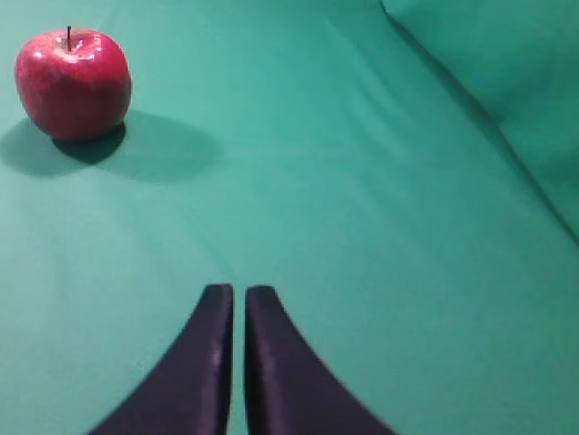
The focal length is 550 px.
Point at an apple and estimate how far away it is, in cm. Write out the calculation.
Location: (72, 83)
Endpoints: (61, 29), (87, 138)
Size in the image = √((87 − 61)² + (138 − 29)²) = 112 px
True size ≈ 7.4 cm
Distance = focal length × true size ÷ size in the image = 550 × 7.4 ÷ 112 = 36.3 cm
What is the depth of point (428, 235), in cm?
33.8
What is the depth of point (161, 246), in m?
0.321
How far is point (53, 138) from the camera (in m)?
0.405
